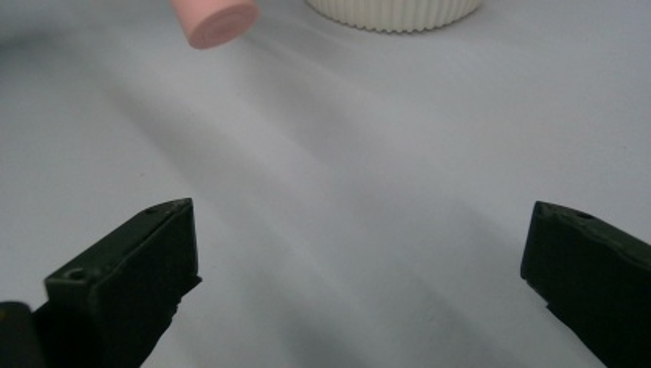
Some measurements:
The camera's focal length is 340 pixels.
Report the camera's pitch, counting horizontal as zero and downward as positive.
52°.
